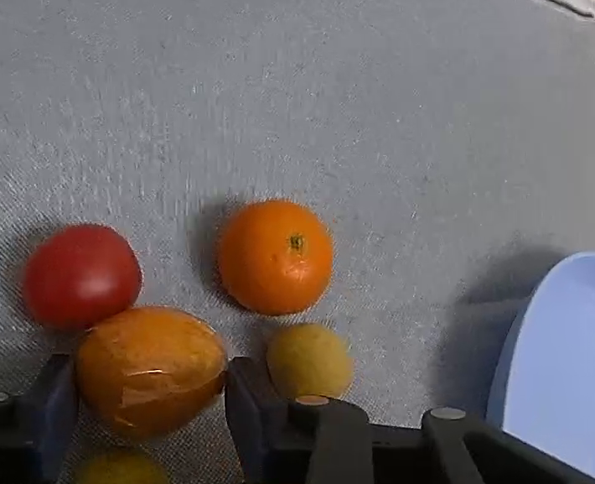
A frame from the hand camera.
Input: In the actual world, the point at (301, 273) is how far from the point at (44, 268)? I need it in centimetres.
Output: 8.0 centimetres.
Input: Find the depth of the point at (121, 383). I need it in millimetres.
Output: 135 millimetres.
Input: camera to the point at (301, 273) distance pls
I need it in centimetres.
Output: 19.8 centimetres.
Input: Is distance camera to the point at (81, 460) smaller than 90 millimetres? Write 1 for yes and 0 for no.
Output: 0
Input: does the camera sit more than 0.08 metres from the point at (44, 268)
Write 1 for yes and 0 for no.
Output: 1
